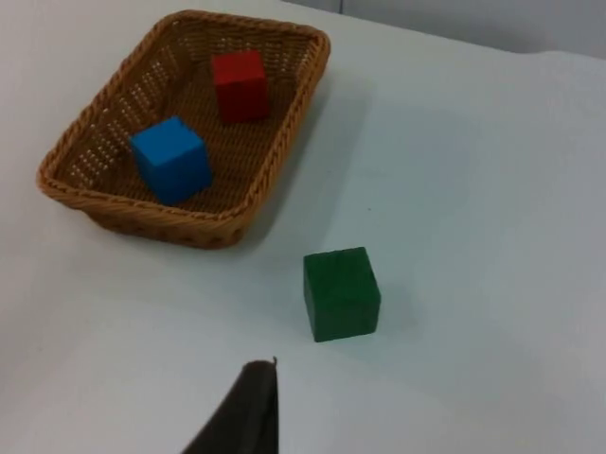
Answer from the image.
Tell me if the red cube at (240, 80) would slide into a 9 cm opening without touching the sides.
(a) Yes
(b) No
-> a
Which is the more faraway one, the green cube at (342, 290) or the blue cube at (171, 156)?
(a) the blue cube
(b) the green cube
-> a
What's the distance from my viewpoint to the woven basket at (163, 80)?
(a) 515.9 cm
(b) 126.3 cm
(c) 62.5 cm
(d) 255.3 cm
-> c
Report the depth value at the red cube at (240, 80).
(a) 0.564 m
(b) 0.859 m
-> a
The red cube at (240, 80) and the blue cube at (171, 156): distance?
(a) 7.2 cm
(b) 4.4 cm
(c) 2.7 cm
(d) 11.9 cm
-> d
